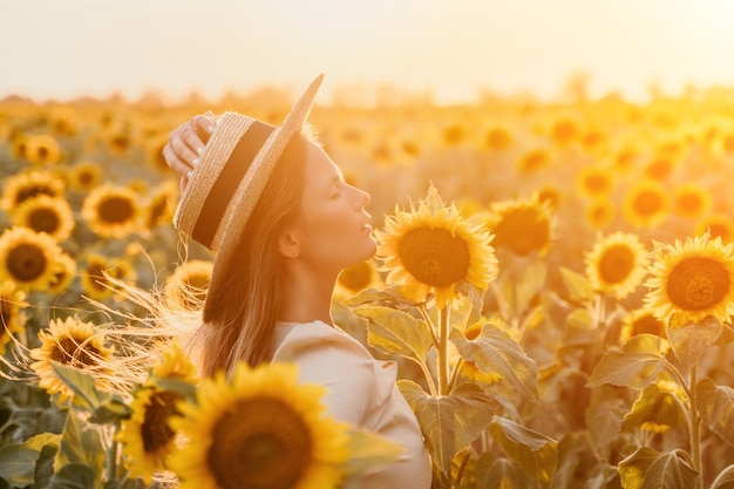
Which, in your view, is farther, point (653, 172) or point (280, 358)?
point (653, 172)

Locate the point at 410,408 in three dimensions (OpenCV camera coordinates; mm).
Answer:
(97, 363, 2270)

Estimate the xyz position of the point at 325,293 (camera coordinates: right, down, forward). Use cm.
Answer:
(-10, 11, 236)

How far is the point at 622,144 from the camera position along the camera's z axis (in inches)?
288

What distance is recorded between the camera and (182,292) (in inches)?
130

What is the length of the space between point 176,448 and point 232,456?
22cm

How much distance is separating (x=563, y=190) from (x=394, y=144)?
4450 millimetres

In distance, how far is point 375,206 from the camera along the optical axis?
9305mm

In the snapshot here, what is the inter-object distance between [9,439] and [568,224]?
15.4ft

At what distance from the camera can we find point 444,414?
2195 millimetres

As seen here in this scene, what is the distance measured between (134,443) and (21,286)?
2.84m

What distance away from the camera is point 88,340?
2193 millimetres

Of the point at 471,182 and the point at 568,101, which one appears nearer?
the point at 471,182

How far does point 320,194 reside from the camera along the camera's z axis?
2303 millimetres

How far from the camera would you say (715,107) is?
32.8 ft

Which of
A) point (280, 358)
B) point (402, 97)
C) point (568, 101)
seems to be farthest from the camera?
point (402, 97)

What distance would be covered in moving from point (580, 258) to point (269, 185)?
431 centimetres

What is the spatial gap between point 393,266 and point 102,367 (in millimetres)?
687

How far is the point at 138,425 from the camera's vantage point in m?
1.45

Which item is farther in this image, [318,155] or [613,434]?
[613,434]

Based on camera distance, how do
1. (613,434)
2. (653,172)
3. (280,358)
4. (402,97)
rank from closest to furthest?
1. (280,358)
2. (613,434)
3. (653,172)
4. (402,97)

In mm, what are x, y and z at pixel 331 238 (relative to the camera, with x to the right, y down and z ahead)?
(-80, -13, 2297)

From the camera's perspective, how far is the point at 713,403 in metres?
2.30
